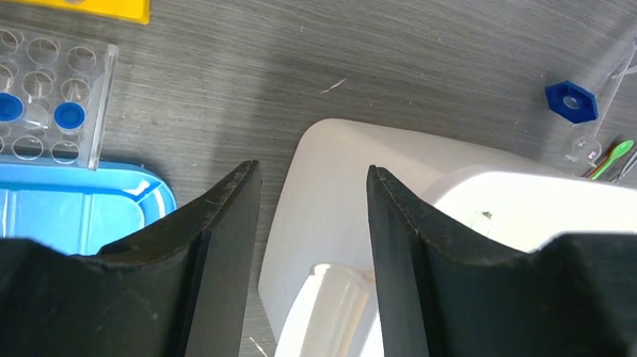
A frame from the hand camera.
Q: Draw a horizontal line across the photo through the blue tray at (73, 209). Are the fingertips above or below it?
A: The fingertips appear above the blue tray at (73, 209) in the photo.
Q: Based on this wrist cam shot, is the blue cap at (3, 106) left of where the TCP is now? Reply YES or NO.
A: YES
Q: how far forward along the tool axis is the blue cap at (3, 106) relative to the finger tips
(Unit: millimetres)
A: 45 mm in the pointing direction.
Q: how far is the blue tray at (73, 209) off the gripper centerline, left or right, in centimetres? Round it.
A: For the blue tray at (73, 209): 16 cm to the left.
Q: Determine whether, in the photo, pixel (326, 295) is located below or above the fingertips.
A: In the photo, pixel (326, 295) is below the fingertips.
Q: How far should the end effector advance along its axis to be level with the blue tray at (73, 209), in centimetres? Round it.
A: About 5 cm along the axis.
